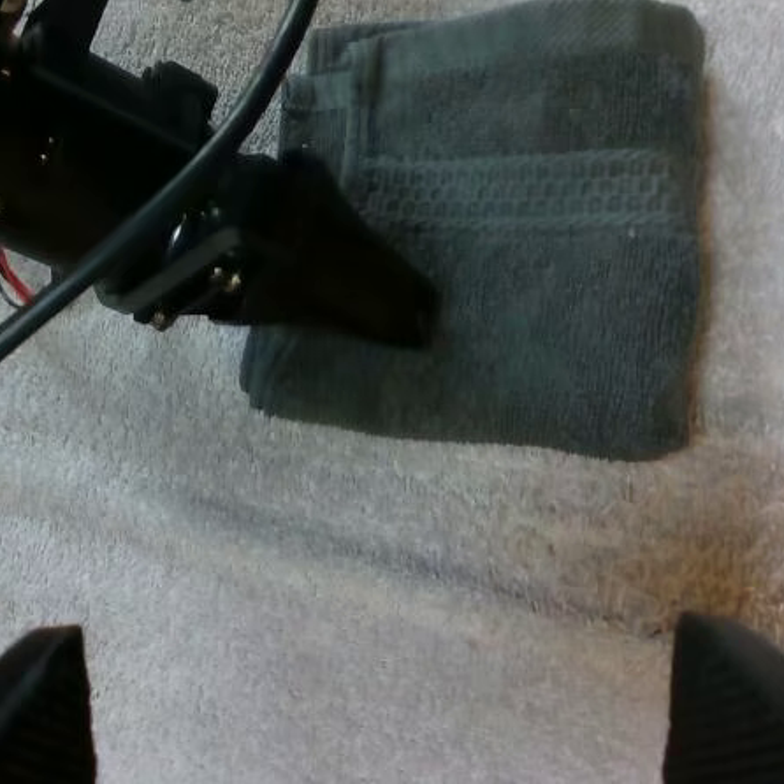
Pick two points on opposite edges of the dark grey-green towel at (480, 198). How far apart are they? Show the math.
Physical size ~ 15.0 cm
Opposite edges: (462, 439), (494, 13)
Apparent size = sqrt((494 - 462)**2 + (439 - 13)**2) = 427 px
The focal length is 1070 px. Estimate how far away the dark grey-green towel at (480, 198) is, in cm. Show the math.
Distance = focal length * physical size / apparent size = 1070 * 15.0 / 427 = 37.6 cm
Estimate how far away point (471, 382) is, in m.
0.37
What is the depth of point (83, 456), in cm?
42.7
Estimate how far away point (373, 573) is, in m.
0.38
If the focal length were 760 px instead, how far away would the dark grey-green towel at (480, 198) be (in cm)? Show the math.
Distance = focal length * physical size / apparent size = 760 * 15.0 / 427 = 26.7 cm
